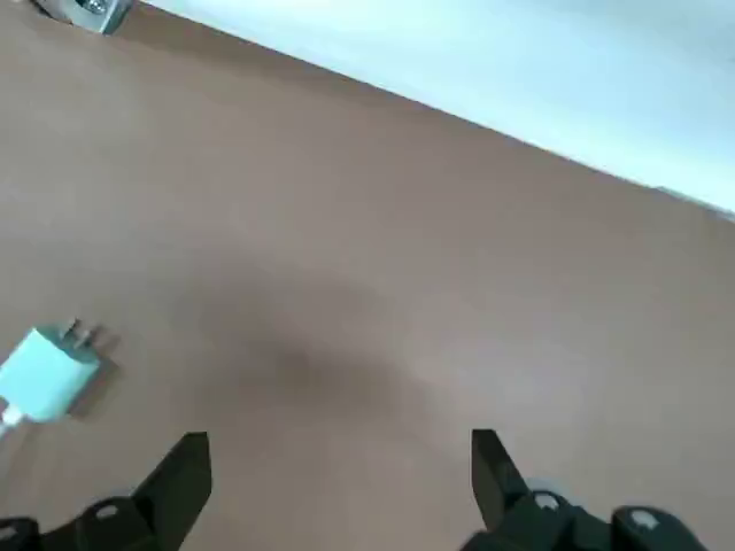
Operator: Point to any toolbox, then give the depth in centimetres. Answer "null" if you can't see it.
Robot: null
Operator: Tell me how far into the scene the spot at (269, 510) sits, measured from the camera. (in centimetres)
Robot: 28.2
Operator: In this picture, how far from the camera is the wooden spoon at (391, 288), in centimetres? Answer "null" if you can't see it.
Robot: null
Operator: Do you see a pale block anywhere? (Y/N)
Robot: Y
